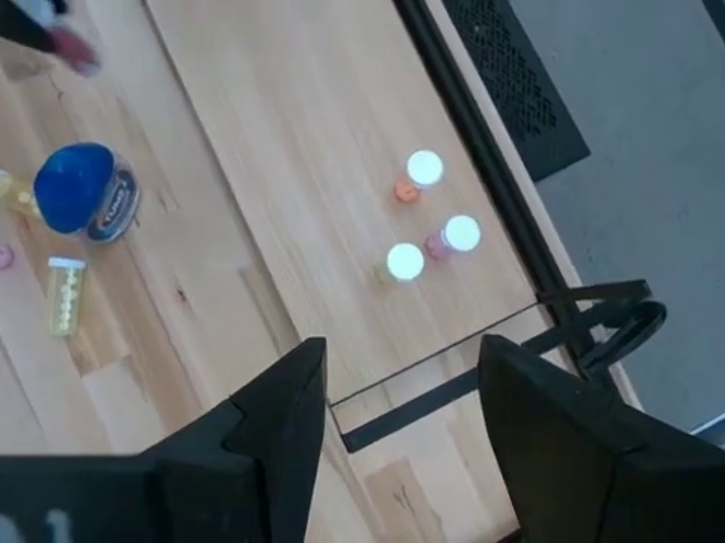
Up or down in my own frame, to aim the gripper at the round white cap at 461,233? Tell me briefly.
Move the gripper down.
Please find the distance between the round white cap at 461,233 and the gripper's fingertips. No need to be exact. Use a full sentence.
The Euclidean distance from the gripper fingertips to the round white cap at 461,233 is 26 cm.
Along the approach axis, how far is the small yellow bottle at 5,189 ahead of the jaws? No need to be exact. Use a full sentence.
The forward offset of the small yellow bottle at 5,189 from the gripper's fingertips along the gripper's axis is 30 cm.
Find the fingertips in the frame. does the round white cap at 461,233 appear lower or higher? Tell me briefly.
The round white cap at 461,233 is higher in the frame.
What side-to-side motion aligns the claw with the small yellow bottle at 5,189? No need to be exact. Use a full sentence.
The sideways correction needed to align the end effector with the small yellow bottle at 5,189 is 30 cm to the left.
